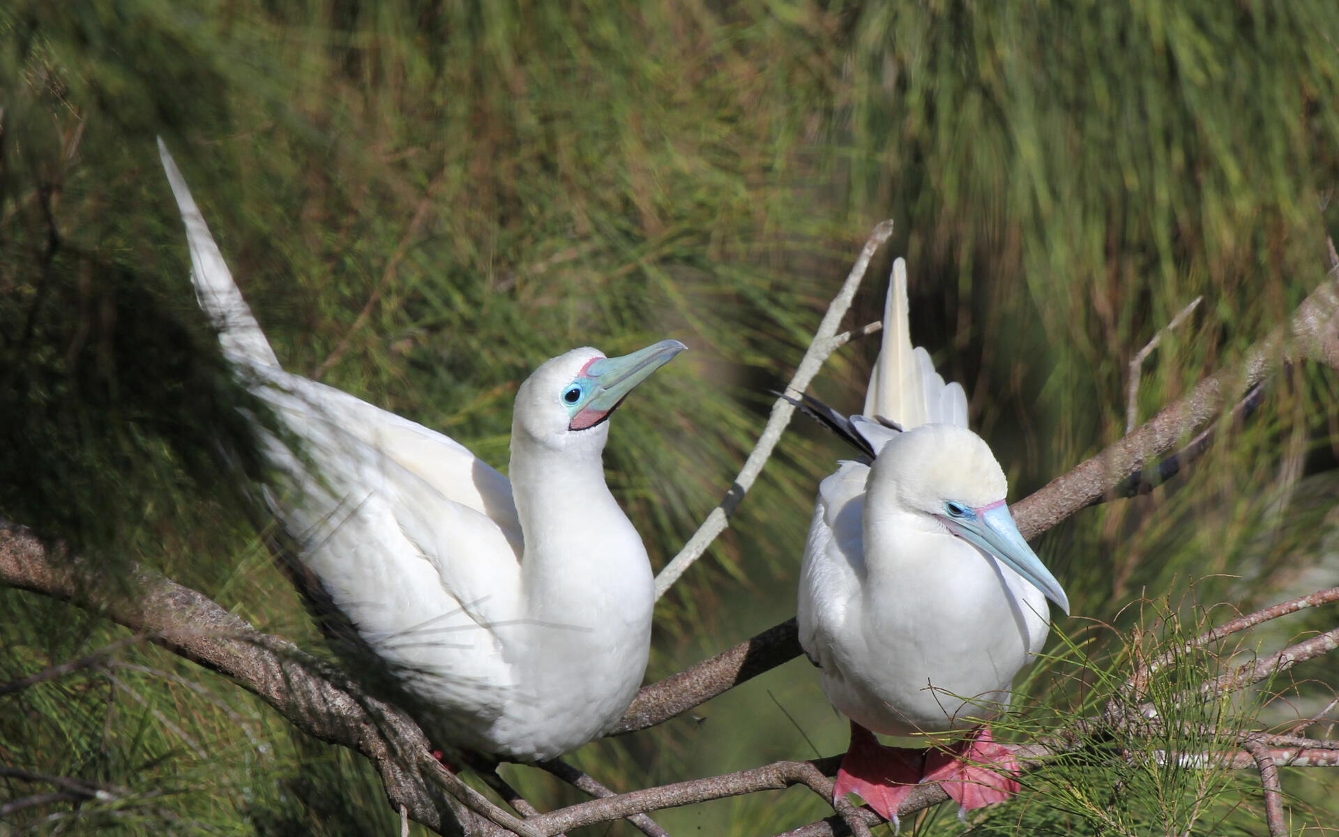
Question: What's the camera's distance to the white booby bird seen at column 464, row 536?
A: 107.7 centimeters
B: 198.7 centimeters
Answer: A

